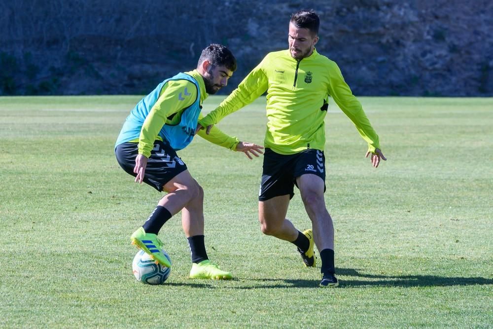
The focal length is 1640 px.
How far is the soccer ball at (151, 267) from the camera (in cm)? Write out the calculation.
Edges: (133, 259), (166, 280)
Actual size: about 29.6 cm
Size in pixels = sqrt((166 - 133)^2 + (280 - 259)^2) = 39 px
Depth = focal length * actual size / size in pixels = 1640 * 29.6 / 39 = 1244.7 cm
